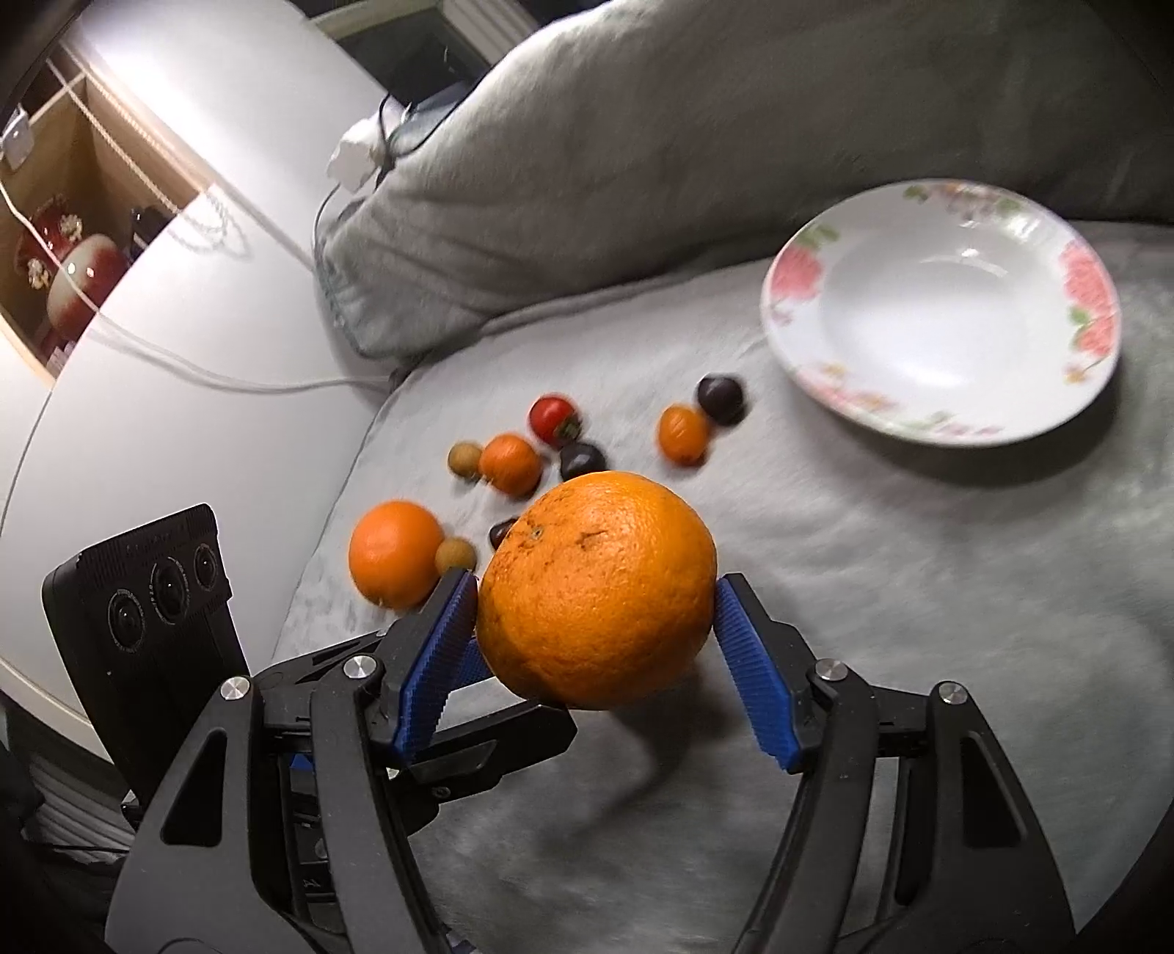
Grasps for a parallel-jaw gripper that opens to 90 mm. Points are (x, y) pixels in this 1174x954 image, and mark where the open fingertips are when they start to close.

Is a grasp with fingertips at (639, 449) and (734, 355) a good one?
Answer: No

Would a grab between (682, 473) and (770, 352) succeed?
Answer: No

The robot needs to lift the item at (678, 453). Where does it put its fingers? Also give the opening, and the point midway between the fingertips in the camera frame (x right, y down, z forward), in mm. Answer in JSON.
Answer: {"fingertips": [[654, 487], [744, 365]], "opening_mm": 78, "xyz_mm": [54, -19, 213]}

